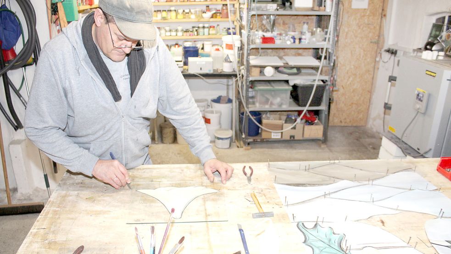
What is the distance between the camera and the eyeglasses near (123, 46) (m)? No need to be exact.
2.13
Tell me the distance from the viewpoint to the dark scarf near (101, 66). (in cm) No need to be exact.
218
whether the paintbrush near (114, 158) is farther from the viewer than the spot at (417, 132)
No
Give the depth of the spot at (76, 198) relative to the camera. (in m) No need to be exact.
2.17
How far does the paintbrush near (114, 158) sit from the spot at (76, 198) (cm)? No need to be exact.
25
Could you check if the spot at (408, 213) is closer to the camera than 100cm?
No
